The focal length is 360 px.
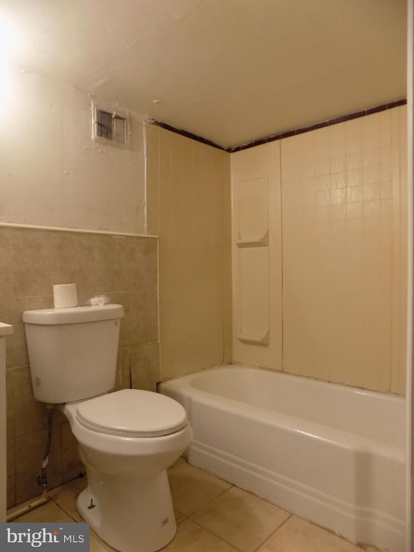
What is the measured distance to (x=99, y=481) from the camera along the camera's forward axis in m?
1.43

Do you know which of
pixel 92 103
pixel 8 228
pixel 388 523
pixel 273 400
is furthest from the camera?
pixel 273 400

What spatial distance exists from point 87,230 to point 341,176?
4.71 ft

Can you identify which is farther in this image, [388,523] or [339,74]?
[339,74]

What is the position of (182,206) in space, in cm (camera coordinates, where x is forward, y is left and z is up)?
(230, 16, 44)

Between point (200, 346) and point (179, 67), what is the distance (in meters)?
1.60

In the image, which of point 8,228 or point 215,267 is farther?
point 215,267

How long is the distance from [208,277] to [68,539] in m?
1.60

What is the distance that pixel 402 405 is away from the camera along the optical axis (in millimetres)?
1778

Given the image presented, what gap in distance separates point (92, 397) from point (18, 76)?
4.76ft

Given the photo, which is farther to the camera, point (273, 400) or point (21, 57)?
point (273, 400)

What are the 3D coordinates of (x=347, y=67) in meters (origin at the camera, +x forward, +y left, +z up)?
(1.61, -0.62, 0.92)

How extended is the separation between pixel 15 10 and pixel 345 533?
2.22 m

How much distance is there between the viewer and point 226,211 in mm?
2594

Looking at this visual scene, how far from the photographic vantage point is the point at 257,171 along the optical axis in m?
2.47

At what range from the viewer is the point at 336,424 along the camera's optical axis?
77.3 inches

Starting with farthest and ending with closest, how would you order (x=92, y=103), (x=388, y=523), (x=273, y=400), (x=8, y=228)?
1. (x=273, y=400)
2. (x=92, y=103)
3. (x=8, y=228)
4. (x=388, y=523)

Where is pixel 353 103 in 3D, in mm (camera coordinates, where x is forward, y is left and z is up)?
(1932, -781, 917)

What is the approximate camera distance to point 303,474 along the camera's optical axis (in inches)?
59.1

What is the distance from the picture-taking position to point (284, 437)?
1.56 metres

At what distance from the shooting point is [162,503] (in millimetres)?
1370

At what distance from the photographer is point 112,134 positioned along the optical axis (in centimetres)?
193

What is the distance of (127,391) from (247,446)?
616 millimetres
